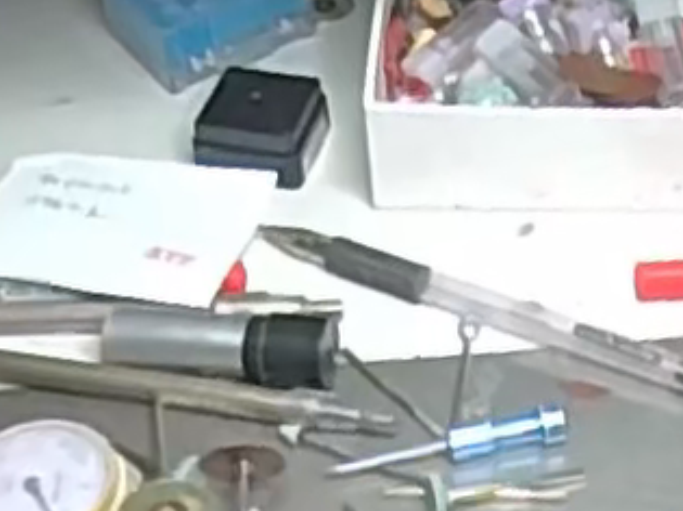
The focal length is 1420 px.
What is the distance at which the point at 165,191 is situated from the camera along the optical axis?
1.419 ft

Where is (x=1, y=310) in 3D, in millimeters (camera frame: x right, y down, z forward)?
(-89, 14, 401)

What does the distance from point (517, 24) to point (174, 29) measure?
110 millimetres

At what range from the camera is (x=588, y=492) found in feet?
1.135

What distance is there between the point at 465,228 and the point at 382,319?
0.043 meters

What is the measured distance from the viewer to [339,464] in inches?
14.05

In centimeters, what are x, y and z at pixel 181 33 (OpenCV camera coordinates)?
(-5.0, -7.1, 46.3)

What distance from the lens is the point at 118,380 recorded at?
0.382 m

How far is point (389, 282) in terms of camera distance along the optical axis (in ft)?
1.305

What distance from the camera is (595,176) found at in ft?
1.340

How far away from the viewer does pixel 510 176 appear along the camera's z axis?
41.1 centimetres

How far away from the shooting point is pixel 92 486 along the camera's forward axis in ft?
1.144

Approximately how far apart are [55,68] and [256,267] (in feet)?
0.414

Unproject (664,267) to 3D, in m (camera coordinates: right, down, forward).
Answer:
(0.090, 0.004, 0.389)

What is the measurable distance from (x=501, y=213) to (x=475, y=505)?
0.107 m

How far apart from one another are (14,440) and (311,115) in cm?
13.7

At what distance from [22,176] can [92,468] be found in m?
0.118

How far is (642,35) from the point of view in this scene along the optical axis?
42.6 cm
